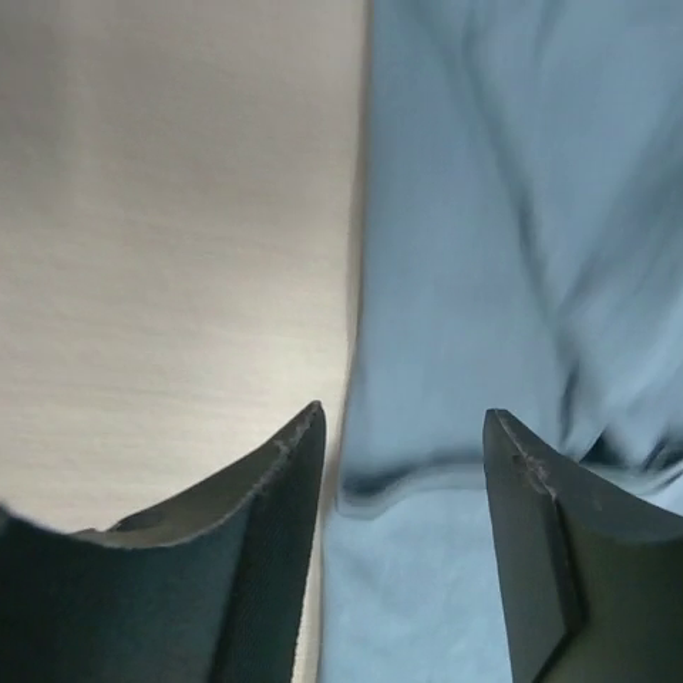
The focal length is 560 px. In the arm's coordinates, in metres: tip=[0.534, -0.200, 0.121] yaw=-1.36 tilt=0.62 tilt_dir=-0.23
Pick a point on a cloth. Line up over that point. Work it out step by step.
Cloth: pixel (611, 181)
Where the gripper would land: (344, 320)
Gap right in the picture ≈ 0.119 m
Gap up in the picture ≈ 0.055 m
Picture right, in the arm's axes = (cos(yaw), sin(yaw)) = (cos(-1.36), sin(-1.36)) = (0.209, -0.978)
Picture up, in the arm's axes = (-sin(yaw), cos(yaw)) = (0.978, 0.209)
Move = gap right * picture right + gap up * picture up = 0.119 * (0.209, -0.978) + 0.055 * (0.978, 0.209) = (0.079, -0.105) m
Target = tip + move = (0.534, -0.200) + (0.079, -0.105) = (0.613, -0.305) m
Distance to move = sqrt(0.079^2 + (-0.105)^2) = 0.131 m
Already lined up (within 0.02 m)? 0.131 >= 0.02, so no
